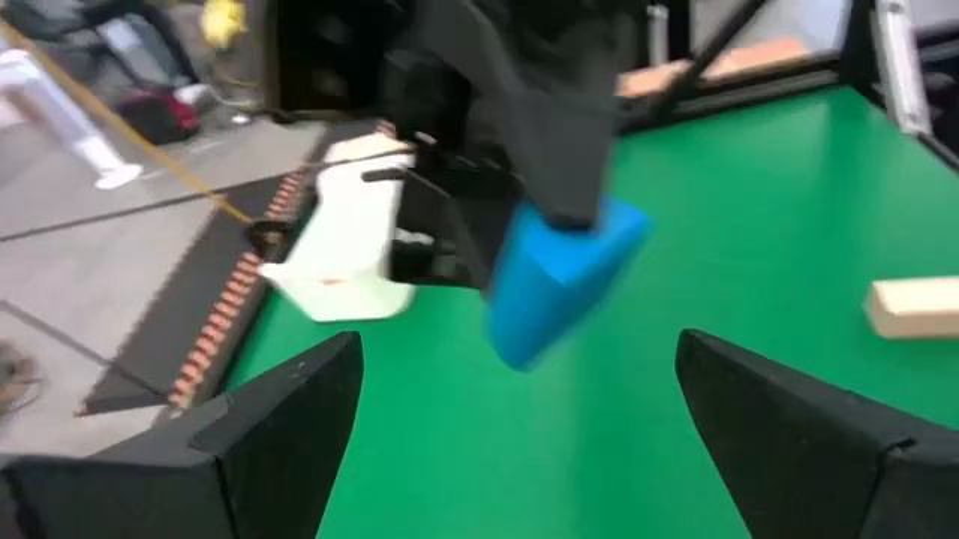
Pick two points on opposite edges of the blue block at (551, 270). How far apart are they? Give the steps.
Actual span ≈ 2.2 cm
Opposite edges: (506, 236), (594, 303)
Span in pixels = √((594 - 506)² + (303 - 236)²) = 111 px
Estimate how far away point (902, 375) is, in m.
0.325
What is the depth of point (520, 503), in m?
0.338
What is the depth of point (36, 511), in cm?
3.7
